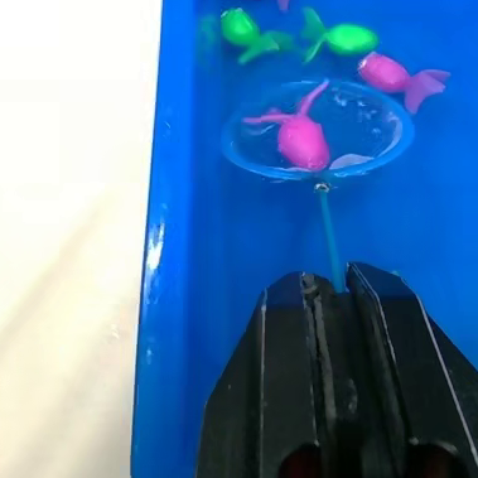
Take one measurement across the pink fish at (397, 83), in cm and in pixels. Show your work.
True size ≈ 3.4 cm
Edge pixels: (360, 73), (435, 94)
Size in the image = √((435 - 360)² + (94 - 73)²) = 78 px
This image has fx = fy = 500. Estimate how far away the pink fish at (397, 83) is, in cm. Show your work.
Depth = focal length × true size / size in the image = 500 × 3.4 / 78 = 21.8 cm
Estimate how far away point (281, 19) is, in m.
0.233
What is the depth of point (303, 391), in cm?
6.0
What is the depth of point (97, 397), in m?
0.173
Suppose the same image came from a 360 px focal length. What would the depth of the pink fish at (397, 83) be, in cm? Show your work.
Depth = focal length × true size / size in the image = 360 × 3.4 / 78 = 15.7 cm
